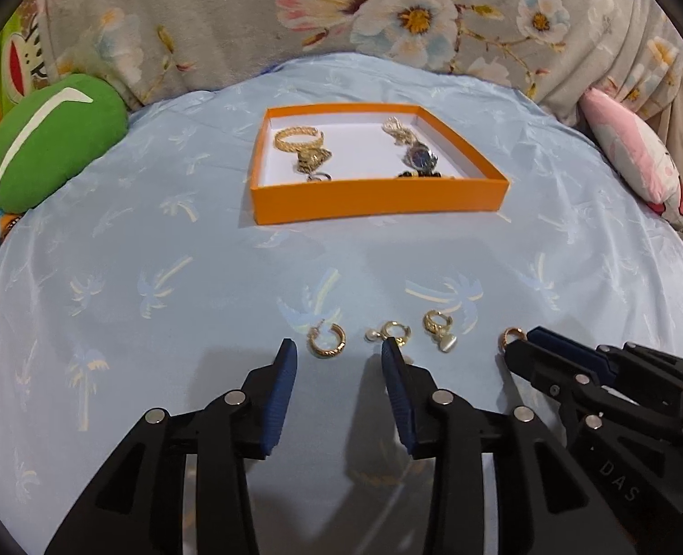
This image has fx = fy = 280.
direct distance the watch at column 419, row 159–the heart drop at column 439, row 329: 18 centimetres
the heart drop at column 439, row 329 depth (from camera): 14 centimetres
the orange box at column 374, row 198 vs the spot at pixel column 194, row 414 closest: The spot at pixel column 194, row 414
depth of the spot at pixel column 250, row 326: 14 centimetres
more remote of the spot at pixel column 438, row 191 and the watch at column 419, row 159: The watch at column 419, row 159
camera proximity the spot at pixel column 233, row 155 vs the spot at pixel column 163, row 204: The spot at pixel column 163, row 204
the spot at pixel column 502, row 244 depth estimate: 19 centimetres
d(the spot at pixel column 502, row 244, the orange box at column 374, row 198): 11 centimetres
